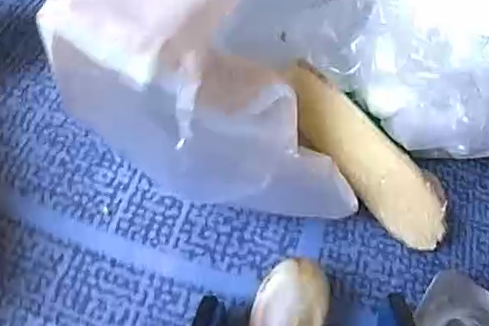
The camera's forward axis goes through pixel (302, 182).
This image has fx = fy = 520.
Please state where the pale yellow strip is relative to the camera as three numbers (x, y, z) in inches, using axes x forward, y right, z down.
(5.6, 0.7, -0.1)

